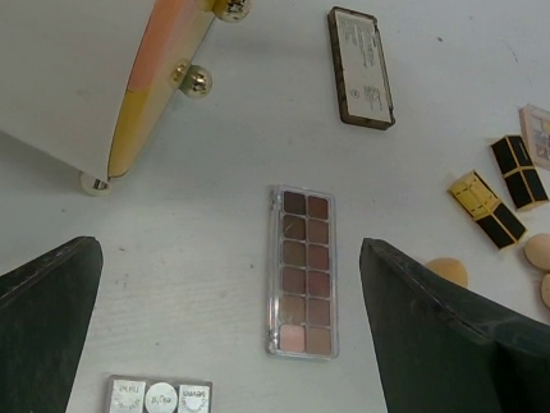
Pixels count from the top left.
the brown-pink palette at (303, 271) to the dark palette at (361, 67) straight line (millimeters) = 214
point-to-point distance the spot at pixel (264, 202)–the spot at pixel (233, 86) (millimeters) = 107
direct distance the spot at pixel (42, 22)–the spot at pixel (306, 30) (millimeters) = 343
